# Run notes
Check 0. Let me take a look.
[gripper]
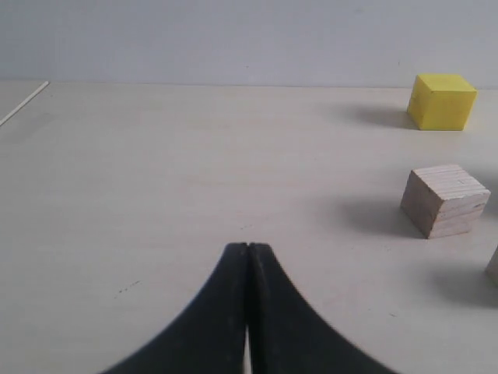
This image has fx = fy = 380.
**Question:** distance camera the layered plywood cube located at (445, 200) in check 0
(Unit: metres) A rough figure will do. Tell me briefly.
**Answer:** About 0.34 metres from the camera.

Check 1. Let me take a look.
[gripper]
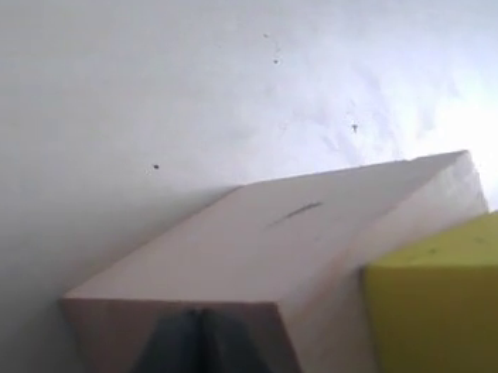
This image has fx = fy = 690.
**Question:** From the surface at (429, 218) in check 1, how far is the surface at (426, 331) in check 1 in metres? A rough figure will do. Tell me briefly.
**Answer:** That's roughly 0.04 metres.

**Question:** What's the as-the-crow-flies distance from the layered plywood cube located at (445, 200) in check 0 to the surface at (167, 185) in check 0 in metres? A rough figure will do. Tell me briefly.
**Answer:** I'd say 0.28 metres.

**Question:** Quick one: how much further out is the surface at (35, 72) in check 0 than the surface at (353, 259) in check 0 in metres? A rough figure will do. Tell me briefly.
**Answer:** I'd say 0.32 metres.

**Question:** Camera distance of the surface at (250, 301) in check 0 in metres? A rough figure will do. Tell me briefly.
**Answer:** 0.10 metres.

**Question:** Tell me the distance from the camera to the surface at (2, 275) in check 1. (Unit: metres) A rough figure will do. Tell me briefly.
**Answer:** Approximately 0.17 metres.

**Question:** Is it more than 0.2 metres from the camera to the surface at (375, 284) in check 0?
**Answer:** yes

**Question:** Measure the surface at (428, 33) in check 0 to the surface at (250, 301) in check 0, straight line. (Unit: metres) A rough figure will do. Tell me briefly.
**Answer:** Somewhere around 0.63 metres.

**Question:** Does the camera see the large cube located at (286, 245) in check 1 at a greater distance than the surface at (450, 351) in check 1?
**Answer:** yes

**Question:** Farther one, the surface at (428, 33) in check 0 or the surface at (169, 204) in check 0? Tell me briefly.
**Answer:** Probably the surface at (428, 33) in check 0.

